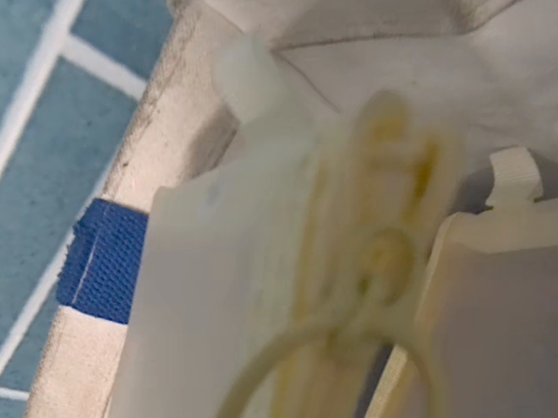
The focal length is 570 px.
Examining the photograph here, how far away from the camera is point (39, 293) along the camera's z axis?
8.90 inches

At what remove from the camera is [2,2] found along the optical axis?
167 mm

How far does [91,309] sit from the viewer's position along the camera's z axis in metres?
0.180

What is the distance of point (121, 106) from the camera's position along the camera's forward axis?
0.663 ft

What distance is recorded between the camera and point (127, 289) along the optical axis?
183 millimetres

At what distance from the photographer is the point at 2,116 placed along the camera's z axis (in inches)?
7.16

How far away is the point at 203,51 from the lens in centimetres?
17.0
